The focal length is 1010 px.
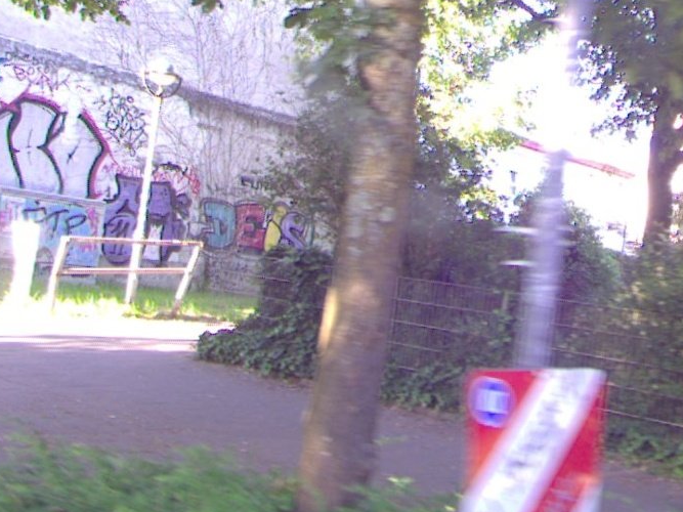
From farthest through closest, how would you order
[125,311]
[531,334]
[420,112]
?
[125,311]
[531,334]
[420,112]

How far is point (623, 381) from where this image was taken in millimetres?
7890

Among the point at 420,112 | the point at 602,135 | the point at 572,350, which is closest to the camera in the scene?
the point at 420,112

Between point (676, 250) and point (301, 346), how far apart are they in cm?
422

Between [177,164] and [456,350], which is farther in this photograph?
[177,164]

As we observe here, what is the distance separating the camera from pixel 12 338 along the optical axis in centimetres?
1243

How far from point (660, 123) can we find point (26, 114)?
1147 centimetres

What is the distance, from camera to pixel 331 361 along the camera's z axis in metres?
10.1

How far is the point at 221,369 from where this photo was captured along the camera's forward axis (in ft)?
36.4

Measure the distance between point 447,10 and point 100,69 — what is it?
16.6m

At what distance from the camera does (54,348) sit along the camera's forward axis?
38.8 ft

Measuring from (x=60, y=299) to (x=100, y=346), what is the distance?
3.53 meters

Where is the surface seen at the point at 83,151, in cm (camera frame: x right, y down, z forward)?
(-469, -192, 2038)

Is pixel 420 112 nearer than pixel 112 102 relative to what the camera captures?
Yes

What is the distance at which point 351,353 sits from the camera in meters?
9.99

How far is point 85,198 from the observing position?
20514 millimetres

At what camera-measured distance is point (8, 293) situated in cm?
1598

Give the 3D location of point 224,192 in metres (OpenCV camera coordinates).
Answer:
(-2.38, -1.34, 22.65)

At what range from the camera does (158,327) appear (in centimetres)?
1494

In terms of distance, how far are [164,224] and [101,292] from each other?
327cm

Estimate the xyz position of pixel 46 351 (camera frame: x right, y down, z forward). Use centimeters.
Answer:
(-300, 96, 1153)

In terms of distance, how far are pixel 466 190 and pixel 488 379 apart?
222cm

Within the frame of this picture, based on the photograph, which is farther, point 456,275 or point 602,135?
point 602,135
